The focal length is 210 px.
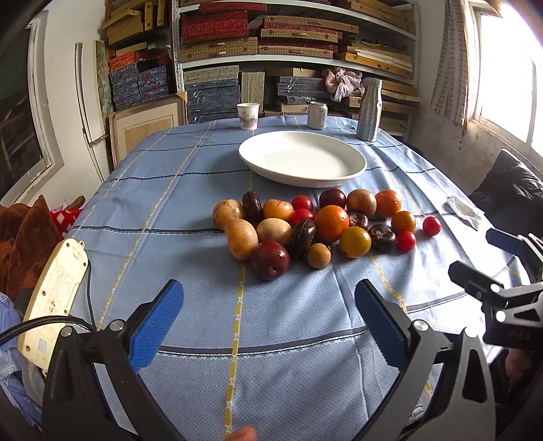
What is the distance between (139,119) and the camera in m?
1.14

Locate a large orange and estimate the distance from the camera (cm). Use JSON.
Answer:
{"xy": [331, 223], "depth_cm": 23.1}

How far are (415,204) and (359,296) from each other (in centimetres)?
32.3

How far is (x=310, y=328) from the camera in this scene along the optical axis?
0.16m

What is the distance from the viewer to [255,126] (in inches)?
24.45

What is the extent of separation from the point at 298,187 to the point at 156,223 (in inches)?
9.40

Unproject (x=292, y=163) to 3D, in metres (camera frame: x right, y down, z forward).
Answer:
(0.048, -0.122, 0.408)

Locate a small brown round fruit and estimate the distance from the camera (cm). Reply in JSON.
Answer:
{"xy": [318, 256], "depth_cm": 21.2}

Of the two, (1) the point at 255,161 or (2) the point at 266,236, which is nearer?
(2) the point at 266,236

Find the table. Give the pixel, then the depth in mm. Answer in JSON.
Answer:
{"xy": [170, 190], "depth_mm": 350}

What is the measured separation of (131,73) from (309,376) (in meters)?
1.88

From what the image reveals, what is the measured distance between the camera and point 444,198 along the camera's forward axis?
34.1cm

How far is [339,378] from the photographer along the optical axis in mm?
116

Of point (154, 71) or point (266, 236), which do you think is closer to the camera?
point (266, 236)

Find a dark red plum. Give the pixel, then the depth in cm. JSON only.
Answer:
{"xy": [270, 260], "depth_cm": 19.8}

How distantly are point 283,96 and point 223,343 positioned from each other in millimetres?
1524

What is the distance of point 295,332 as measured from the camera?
0.16m

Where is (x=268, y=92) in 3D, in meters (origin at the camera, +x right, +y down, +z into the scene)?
(0.000, -0.988, 1.350)

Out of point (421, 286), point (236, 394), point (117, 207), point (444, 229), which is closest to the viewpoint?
point (236, 394)

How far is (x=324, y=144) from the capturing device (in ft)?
1.54

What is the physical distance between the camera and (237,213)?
0.26m
